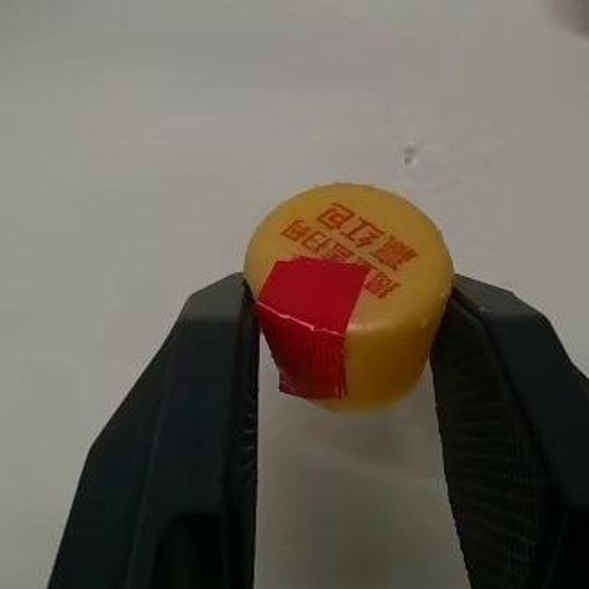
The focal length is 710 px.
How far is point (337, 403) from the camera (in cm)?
9.2
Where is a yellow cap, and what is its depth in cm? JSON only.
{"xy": [349, 283], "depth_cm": 8.5}
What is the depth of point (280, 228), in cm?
9.5
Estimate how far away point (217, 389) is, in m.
0.069
